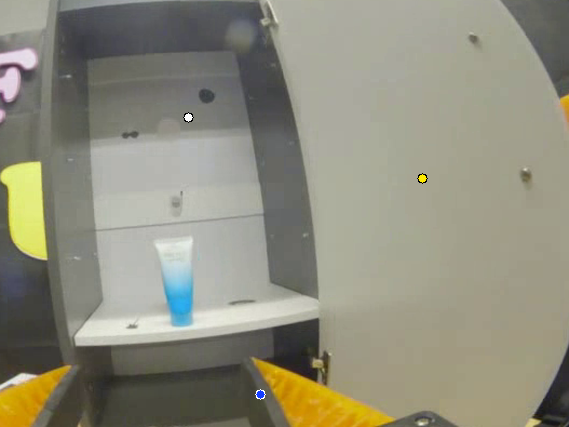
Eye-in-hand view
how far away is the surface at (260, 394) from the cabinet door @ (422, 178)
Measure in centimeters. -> roughly 26.0 centimetres
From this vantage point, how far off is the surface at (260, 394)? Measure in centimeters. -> roughly 12.1 centimetres
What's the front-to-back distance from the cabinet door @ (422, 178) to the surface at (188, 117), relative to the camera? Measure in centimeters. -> roughly 46.3 centimetres
